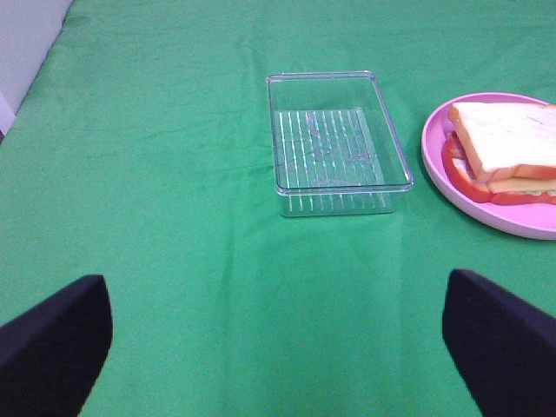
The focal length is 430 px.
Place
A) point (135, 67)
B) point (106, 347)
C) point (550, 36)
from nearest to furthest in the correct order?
1. point (106, 347)
2. point (135, 67)
3. point (550, 36)

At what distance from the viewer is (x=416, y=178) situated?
0.48 m

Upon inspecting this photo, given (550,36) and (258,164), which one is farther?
(550,36)

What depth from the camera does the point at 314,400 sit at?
330 mm

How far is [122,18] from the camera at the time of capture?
702mm

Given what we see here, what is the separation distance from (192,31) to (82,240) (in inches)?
15.79

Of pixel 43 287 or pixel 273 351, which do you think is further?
pixel 43 287

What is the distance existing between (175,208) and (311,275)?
159 millimetres

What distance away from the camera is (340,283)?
395 millimetres

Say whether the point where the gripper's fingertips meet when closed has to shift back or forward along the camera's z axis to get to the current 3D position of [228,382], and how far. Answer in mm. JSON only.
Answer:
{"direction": "forward", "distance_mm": 217}

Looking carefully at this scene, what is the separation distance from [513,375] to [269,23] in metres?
0.69

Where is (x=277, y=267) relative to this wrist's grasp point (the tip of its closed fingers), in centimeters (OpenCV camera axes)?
(0.1, 4.2, 28.5)

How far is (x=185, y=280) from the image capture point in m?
0.40

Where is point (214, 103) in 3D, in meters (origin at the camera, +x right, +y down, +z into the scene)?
(-0.082, -0.113, 0.564)

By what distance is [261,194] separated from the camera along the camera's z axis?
0.46 metres

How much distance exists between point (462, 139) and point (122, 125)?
0.40 metres

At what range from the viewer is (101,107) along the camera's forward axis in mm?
554

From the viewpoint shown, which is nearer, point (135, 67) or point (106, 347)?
point (106, 347)

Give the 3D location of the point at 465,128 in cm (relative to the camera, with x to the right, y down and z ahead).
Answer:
(20.3, -6.6, 46.5)

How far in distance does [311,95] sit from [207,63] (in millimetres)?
177

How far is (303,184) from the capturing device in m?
0.47

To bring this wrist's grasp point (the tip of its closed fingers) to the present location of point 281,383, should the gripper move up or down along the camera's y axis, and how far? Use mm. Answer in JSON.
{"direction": "down", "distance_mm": 120}

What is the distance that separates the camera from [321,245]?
422mm

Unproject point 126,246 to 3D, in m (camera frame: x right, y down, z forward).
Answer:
(-0.145, 0.055, 0.417)

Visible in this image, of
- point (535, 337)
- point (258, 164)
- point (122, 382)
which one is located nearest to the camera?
point (535, 337)

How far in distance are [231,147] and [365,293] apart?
23.1 centimetres

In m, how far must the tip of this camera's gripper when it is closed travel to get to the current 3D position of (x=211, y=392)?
0.25
